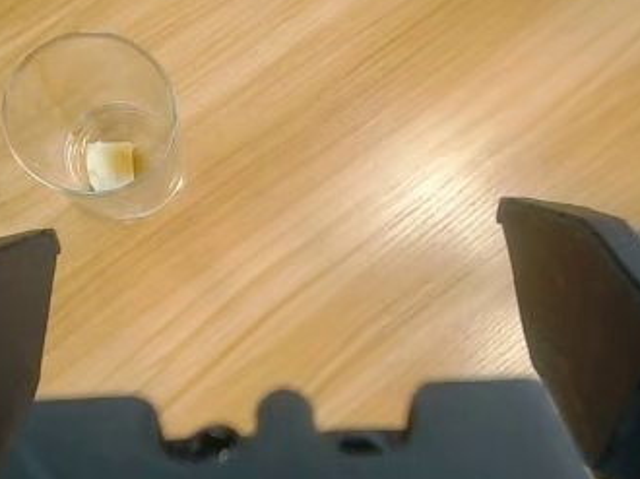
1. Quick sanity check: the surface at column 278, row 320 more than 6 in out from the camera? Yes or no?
yes
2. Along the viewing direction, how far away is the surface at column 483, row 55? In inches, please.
14.2 in
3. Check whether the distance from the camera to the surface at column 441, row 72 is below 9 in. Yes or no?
no
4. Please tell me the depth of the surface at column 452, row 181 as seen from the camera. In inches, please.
13.8 in
